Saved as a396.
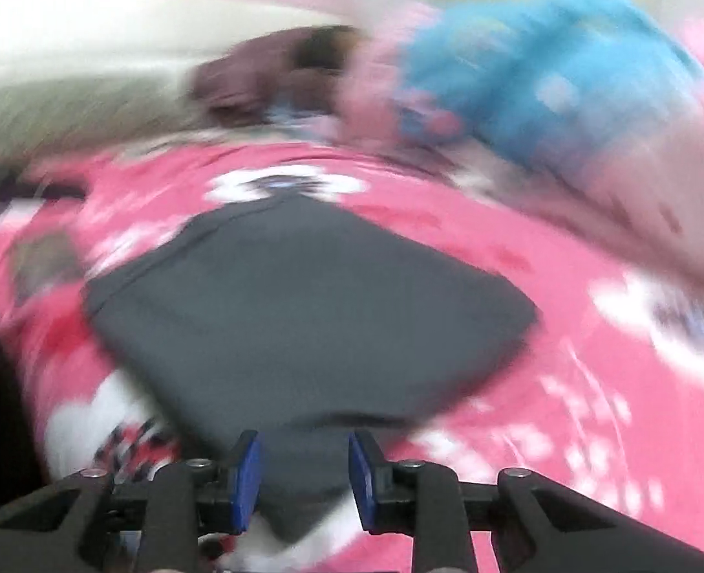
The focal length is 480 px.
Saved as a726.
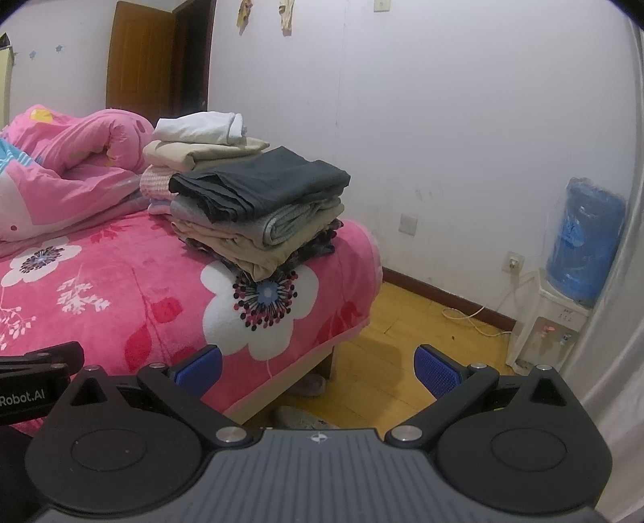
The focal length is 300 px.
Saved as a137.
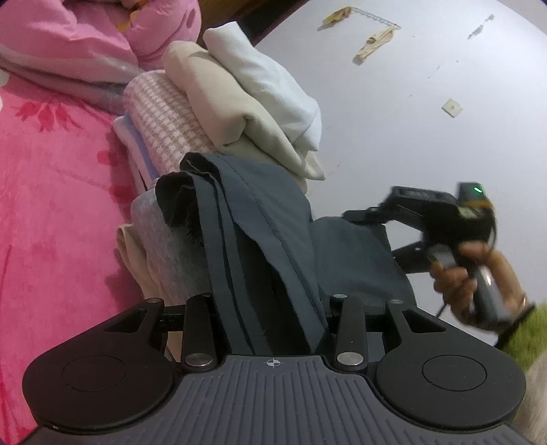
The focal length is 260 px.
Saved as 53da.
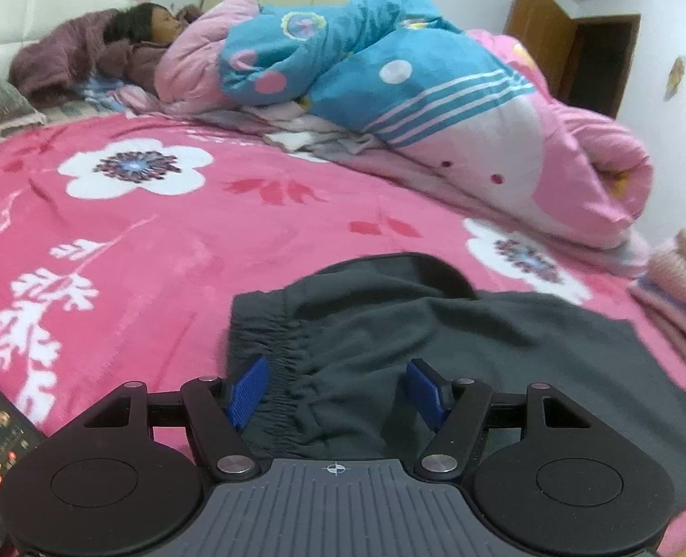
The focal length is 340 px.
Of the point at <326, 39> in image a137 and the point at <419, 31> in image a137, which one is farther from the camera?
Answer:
The point at <326, 39> in image a137
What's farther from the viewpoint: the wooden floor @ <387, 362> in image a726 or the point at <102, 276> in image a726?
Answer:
The wooden floor @ <387, 362> in image a726
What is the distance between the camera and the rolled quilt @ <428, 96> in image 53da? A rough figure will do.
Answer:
20 inches
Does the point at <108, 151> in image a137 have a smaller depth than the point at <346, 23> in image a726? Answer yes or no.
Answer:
Yes
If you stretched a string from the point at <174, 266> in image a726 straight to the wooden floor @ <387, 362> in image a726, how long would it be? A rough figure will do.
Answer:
30 inches
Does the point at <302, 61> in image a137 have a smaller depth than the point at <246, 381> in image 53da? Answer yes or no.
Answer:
No
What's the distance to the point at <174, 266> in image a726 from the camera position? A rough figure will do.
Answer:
19 inches
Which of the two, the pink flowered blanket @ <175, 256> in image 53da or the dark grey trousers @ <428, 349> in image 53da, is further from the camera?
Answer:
The pink flowered blanket
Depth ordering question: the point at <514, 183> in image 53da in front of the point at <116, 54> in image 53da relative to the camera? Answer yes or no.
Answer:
Yes
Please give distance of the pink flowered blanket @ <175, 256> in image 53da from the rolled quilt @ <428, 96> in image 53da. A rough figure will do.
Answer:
19 inches
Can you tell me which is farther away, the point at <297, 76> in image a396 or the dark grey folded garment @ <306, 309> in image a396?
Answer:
The point at <297, 76> in image a396
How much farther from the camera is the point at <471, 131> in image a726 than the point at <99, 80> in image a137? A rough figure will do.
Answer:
26 inches
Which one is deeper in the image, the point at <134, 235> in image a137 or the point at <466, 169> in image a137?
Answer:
The point at <466, 169> in image a137
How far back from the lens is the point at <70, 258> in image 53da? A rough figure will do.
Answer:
8 inches
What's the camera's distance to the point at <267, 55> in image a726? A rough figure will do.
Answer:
58 inches
